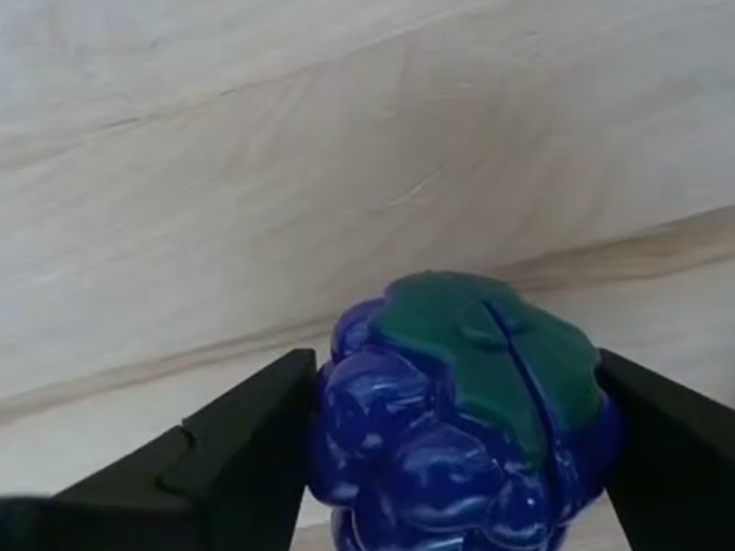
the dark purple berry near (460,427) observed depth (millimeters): 76
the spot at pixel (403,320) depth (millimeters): 86
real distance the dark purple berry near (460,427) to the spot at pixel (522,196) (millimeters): 51
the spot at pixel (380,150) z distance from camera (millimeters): 111
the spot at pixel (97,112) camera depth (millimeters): 118
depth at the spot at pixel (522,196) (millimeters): 109
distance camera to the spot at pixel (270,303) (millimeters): 123
